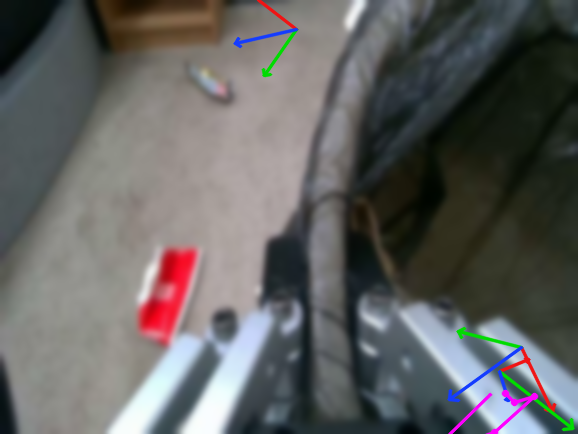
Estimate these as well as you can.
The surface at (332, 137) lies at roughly 5 in from the camera.
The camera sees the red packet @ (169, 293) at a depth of 21 in.
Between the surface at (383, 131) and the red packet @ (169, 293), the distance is 19 in.
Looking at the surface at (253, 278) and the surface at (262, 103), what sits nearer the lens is the surface at (253, 278).
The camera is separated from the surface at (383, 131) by 6 in.
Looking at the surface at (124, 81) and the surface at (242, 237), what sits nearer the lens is the surface at (242, 237).
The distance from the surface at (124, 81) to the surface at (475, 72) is 41 in.
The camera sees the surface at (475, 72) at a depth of 6 in.
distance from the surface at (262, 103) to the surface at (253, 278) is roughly 18 in
